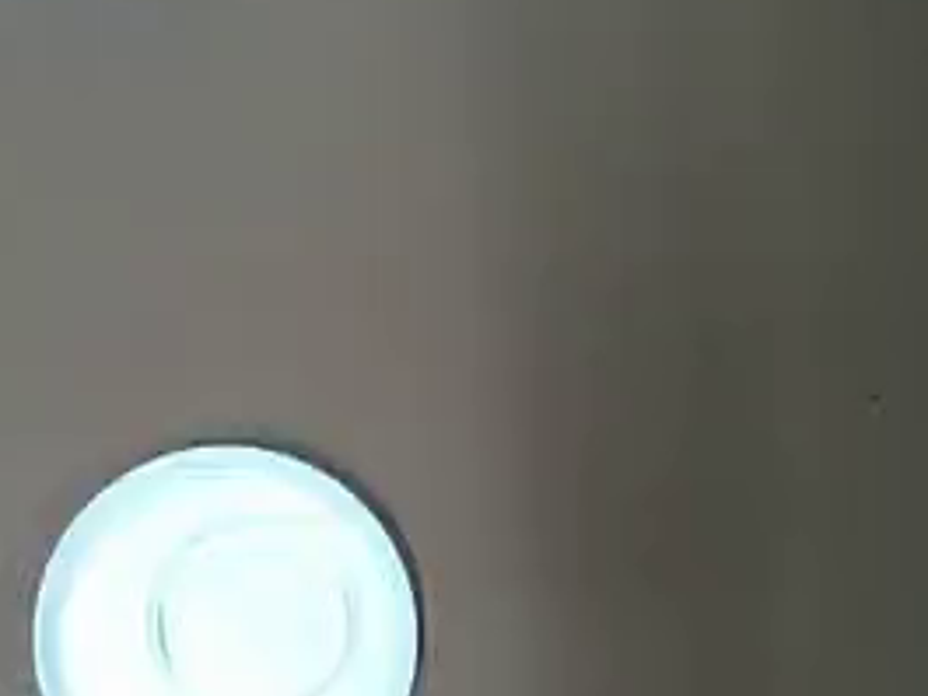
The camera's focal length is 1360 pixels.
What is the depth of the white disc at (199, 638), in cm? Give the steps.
True size ≈ 18.5 cm
Edge pixels: (36, 638), (418, 638)
Apparent size = 418 - 36 = 382 px
Depth = focal length * true size / apparent size = 1360 * 18.5 / 382 = 65.9 cm
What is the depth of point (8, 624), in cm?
67.4
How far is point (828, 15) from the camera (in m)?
0.672
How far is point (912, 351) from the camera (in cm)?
66.3
